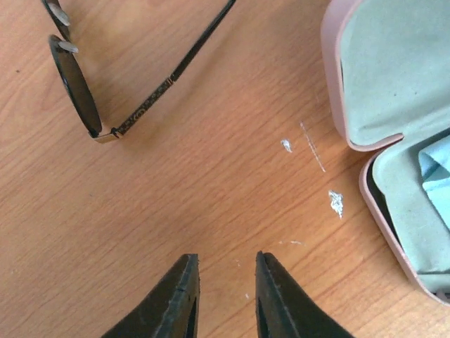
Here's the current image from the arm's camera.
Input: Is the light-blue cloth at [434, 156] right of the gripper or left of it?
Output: right
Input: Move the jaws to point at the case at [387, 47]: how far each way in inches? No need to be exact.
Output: 3 inches right; 3 inches up
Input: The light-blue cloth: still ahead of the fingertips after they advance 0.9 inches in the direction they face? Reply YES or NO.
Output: YES
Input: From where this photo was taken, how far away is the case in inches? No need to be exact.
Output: about 5 inches
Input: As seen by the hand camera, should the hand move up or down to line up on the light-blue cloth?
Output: up
